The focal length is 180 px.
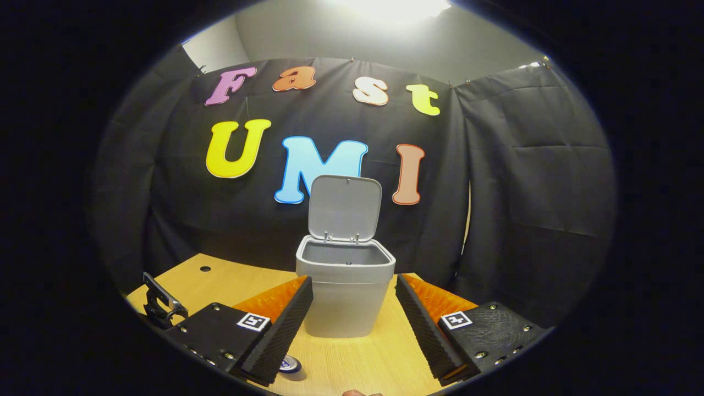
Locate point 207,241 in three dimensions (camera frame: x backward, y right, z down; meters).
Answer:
(-0.581, -0.685, 0.202)

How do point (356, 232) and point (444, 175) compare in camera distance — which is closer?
point (356, 232)

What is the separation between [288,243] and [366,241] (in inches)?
13.87

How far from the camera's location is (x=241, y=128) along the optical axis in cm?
57.8

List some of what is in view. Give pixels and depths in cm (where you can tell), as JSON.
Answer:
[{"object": "pop can", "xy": [291, 366]}, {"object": "garbage bin", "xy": [344, 291], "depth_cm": 29.5}]

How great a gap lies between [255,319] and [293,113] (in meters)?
0.791

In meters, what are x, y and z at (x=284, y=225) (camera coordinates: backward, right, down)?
(-0.646, -0.277, 0.100)

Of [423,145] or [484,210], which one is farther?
[423,145]

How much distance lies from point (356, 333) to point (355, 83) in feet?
3.678

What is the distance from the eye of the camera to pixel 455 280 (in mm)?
712

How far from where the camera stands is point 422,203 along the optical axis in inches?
30.66

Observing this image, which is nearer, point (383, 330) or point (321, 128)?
point (383, 330)

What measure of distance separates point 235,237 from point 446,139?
113.9cm

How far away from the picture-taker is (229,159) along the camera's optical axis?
0.571m

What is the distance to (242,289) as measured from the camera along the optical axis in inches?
18.05

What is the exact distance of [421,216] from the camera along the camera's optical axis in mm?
790

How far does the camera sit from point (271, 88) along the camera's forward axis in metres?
0.601

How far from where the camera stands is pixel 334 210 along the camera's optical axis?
1.526 feet
